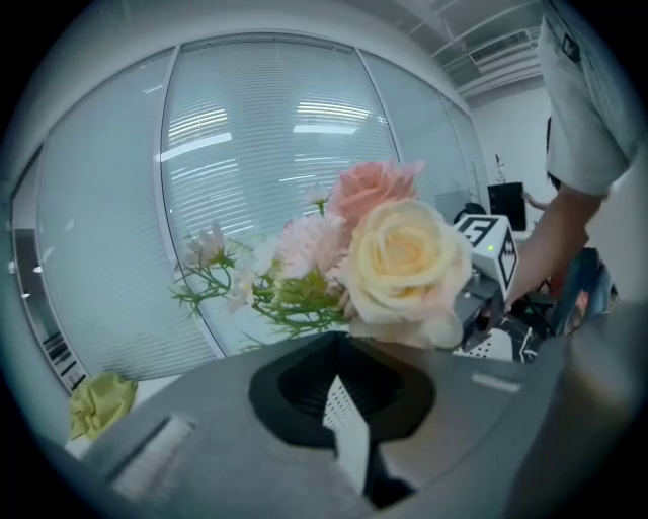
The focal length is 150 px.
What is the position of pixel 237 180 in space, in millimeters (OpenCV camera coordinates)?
(-325, -272, 461)

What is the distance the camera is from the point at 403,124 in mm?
732

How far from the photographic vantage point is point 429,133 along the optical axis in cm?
83.8

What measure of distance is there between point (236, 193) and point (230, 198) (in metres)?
0.028

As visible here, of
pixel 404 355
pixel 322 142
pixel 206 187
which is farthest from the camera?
pixel 322 142

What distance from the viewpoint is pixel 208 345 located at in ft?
1.442

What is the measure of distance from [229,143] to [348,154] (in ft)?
1.647

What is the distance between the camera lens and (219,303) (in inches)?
18.54

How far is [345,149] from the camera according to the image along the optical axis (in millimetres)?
613

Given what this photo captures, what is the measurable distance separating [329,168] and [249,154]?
32.4cm

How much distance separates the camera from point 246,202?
1.590ft

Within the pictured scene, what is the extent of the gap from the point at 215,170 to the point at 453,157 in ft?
5.619

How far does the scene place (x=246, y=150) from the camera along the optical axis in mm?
455

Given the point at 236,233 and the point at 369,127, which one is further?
the point at 369,127

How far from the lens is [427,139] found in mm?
833

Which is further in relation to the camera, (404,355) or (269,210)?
(269,210)

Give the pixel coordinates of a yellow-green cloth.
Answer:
[95, 400]

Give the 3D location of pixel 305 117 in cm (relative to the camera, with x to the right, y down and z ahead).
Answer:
(-10.3, -61.1, 52.0)

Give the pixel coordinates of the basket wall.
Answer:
(348, 431)

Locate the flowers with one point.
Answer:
[405,265]
